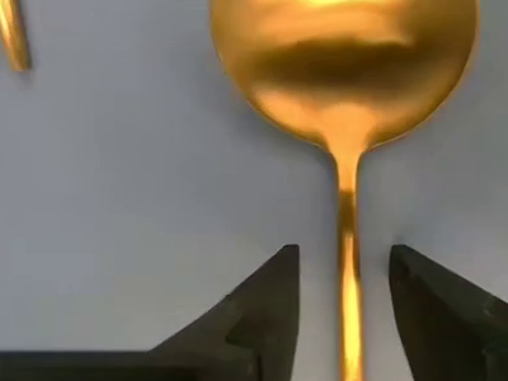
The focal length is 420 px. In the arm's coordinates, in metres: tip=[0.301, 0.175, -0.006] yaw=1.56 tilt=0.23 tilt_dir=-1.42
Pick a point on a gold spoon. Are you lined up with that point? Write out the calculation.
Gold spoon: at (344, 46)
Going straight down, the gripper lands at: (355, 264)
Gap right in the image ≈ -0.005 m
Gap up in the image ≈ 0.054 m
Image right, in the arm's axes = (cos(yaw), sin(yaw)) = (cos(1.56), sin(1.56)) = (0.011, 1.000)
Image up, in the arm's axes = (-sin(yaw), cos(yaw)) = (-1.000, 0.011)
Move = gap right × image right + gap up × image up = -0.005 × (0.011, 1.000) + 0.054 × (-1.000, 0.011) = (-0.054, -0.004) m
Goal = tip + move = (0.301, 0.175) + (-0.054, -0.004) = (0.247, 0.171) m
Length of the move = √((-0.054)² + (-0.004)²) = 0.054 m
Lined up (within 0.02 m)? 0.054 ≥ 0.02, so no
